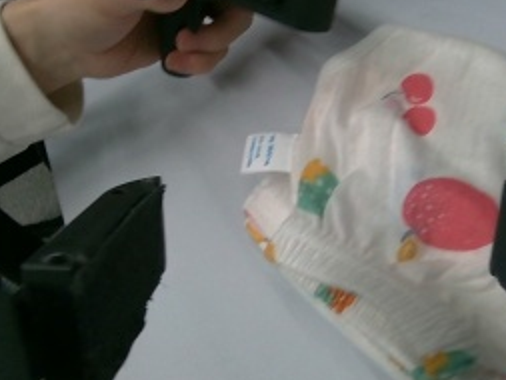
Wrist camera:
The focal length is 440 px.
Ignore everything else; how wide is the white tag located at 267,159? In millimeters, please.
23
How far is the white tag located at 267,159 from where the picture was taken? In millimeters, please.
206
